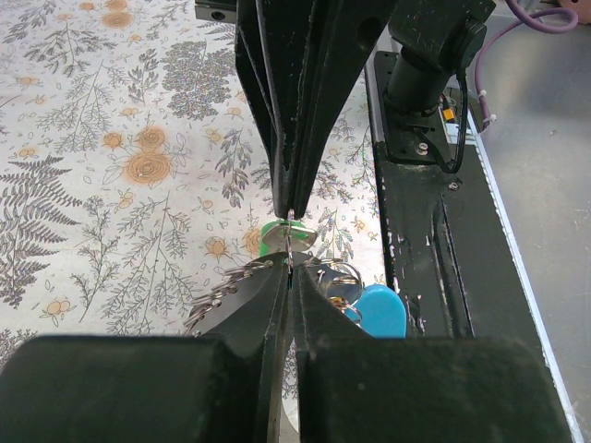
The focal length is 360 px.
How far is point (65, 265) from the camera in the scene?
0.968 ft

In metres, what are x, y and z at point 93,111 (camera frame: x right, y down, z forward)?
(-0.225, -0.127, 0.392)

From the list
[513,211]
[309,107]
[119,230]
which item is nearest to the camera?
[309,107]

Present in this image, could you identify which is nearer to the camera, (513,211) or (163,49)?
(513,211)

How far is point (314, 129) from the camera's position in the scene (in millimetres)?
130

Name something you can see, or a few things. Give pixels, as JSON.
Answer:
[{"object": "green key", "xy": [271, 238]}]

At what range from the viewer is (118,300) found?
0.931ft

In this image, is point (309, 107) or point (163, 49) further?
point (163, 49)

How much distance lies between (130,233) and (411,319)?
0.253 m

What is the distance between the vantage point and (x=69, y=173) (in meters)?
0.344

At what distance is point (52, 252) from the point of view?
0.300m

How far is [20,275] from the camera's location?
0.287 meters

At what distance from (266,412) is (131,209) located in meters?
0.310

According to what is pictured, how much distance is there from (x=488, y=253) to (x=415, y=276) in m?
0.079

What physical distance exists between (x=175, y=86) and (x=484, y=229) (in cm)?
37.9

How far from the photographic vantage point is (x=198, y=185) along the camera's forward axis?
0.352m

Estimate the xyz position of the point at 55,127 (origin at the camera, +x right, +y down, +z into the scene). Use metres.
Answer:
(-0.255, -0.104, 0.375)

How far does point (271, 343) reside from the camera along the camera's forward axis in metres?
0.072
